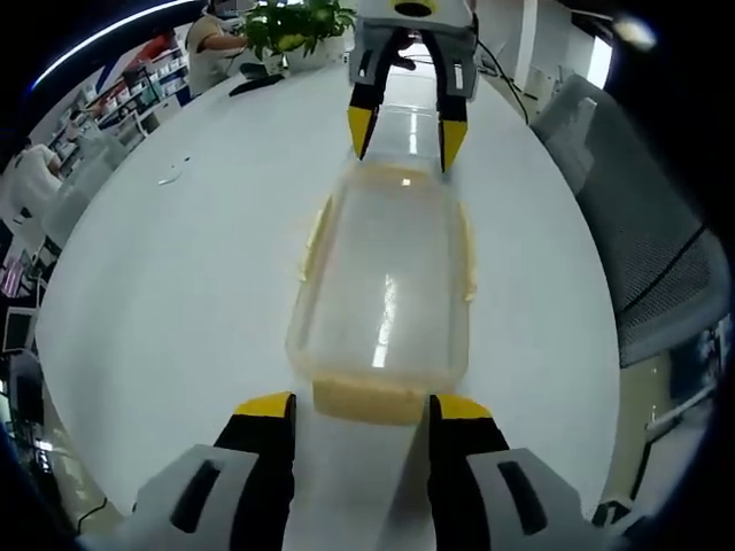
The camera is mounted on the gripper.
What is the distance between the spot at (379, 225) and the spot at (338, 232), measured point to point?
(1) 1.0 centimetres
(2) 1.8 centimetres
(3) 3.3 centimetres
3
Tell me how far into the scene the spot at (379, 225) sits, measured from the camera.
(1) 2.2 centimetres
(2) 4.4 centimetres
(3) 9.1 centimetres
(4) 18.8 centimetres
4
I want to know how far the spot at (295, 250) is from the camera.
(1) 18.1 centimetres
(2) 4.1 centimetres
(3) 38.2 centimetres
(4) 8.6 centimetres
1
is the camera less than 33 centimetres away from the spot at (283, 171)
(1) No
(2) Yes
2
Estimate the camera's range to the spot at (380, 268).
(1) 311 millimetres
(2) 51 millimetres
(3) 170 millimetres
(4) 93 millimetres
3
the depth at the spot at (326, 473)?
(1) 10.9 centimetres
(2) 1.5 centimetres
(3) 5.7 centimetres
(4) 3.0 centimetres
1
